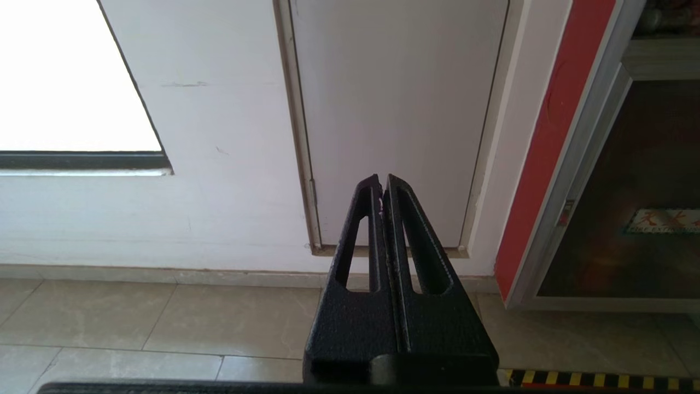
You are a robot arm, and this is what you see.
1. In the actual world, the point at (246, 50) is how far from the point at (277, 144), in metres? Tell me briefly.
Around 0.28m, point to point.
2. closer to camera: the point at (611, 324) or the point at (277, 144)? Tell me briefly.
The point at (277, 144), it seems.
3. Which object has the greater depth, the point at (537, 323) or the point at (615, 204)? Answer in a sentence.
The point at (537, 323) is further away.
4. How far is the point at (537, 323) located from the point at (611, 324), in metres? Tell me briefly.
~0.26m
5. please estimate depth for the point at (205, 236)
Answer in metres. Tell me briefly.
Roughly 1.35m from the viewpoint.
6. What's nearer the camera in this picture, the point at (130, 348) or the point at (246, 50)? Answer in a sentence.
The point at (246, 50) is closest.
